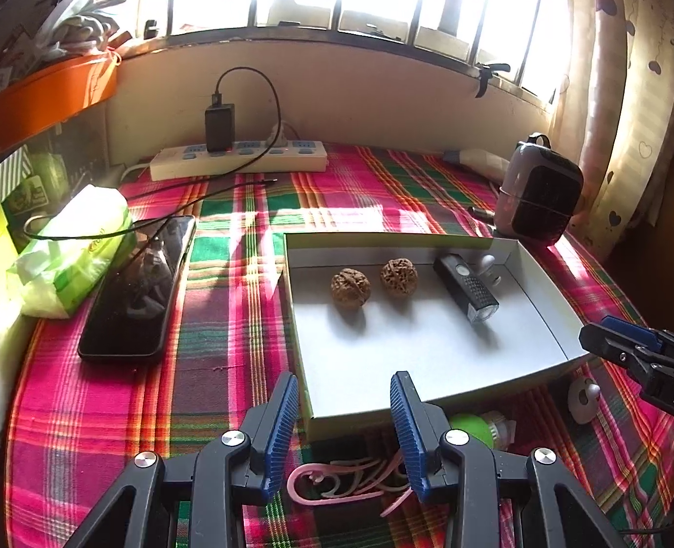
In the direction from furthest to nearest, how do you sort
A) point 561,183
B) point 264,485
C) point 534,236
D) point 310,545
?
point 534,236
point 561,183
point 310,545
point 264,485

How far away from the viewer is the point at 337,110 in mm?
482

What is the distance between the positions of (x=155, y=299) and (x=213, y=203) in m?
0.157

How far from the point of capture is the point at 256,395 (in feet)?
0.536

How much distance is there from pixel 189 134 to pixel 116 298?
365 mm

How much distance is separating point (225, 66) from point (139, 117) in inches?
6.61

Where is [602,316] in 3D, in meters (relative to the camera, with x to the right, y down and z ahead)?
(0.338, 0.043, 0.269)

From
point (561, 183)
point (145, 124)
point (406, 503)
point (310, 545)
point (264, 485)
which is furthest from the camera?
point (145, 124)

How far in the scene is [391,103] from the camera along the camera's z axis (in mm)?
487

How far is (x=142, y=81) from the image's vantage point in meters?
0.343

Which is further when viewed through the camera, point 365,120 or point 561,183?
point 365,120

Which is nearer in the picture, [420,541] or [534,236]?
[420,541]

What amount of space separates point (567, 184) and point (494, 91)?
0.341 metres

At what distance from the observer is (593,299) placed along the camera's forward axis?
29.1 centimetres

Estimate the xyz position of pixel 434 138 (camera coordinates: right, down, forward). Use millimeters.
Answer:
(193, -278, 545)

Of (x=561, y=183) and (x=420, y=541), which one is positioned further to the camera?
(x=561, y=183)

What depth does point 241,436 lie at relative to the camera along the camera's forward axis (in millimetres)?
73

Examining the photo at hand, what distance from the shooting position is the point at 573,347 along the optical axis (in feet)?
0.669

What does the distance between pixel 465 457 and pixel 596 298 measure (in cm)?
39.2

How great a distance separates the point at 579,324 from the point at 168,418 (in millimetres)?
321

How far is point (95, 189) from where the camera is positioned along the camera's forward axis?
8.67 inches

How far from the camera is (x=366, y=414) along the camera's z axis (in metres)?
0.128

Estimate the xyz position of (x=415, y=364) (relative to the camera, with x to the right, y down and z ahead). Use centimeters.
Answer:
(5.3, 6.1, 19.2)
